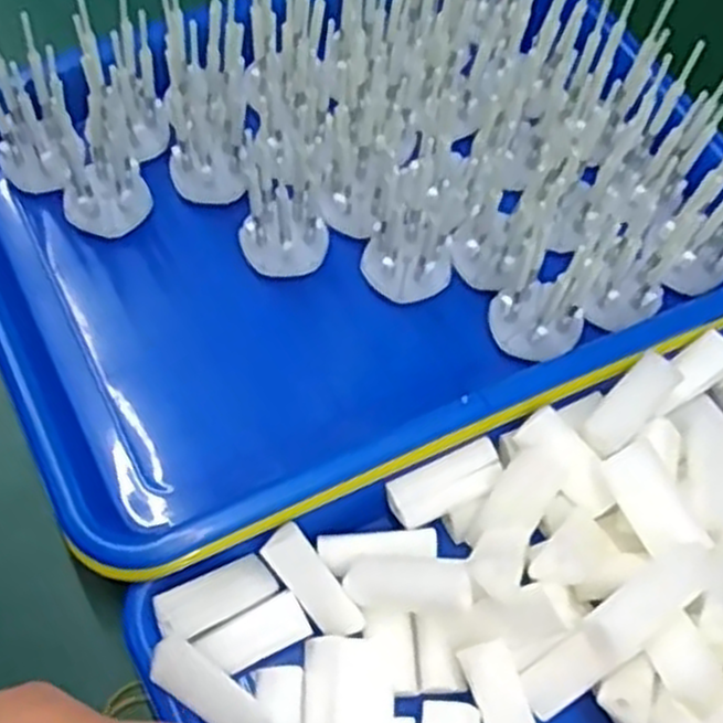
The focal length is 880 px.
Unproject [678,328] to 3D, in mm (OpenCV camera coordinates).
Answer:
(127, -12, 379)

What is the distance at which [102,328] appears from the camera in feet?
1.265

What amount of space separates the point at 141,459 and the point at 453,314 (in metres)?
0.150

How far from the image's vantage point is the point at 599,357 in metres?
0.367

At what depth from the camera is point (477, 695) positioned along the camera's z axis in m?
0.309

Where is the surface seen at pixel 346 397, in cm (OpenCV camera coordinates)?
(-0.7, 1.6, 37.8)

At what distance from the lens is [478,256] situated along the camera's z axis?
15.81 inches

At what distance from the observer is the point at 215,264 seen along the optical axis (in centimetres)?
40.3

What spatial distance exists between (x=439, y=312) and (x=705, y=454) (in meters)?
0.123

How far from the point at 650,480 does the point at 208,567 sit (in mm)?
167

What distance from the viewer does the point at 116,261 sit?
40.6cm

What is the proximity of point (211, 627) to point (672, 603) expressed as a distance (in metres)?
0.162

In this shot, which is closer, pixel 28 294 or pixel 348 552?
pixel 348 552

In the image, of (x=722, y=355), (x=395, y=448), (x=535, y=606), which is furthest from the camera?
(x=722, y=355)

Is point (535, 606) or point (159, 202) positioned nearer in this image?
point (535, 606)

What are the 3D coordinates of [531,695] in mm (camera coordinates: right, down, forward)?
(61, 121, 315)

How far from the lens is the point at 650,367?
36.9 cm

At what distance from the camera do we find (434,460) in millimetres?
349

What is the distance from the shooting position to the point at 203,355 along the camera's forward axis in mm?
383

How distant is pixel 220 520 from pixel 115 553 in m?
0.040

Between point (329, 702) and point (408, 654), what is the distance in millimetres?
34

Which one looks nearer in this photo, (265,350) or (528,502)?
(528,502)

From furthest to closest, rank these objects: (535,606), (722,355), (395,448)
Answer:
(722,355), (395,448), (535,606)
